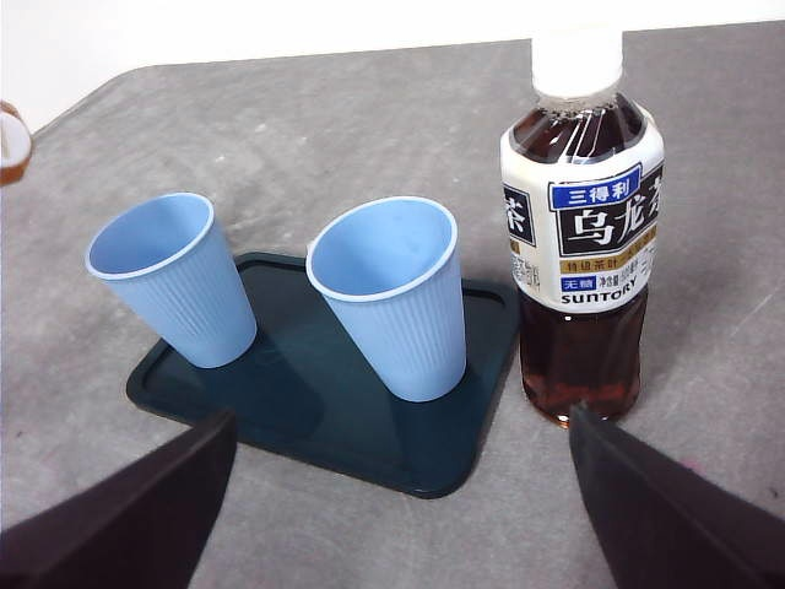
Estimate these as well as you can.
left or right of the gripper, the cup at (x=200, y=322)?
Left

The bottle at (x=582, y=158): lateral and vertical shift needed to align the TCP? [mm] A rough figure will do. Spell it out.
Sixty-three millimetres right, forty-five millimetres up

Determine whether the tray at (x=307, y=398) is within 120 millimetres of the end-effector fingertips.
No

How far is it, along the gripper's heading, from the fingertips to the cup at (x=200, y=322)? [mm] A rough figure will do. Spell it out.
Two hundred thirty millimetres

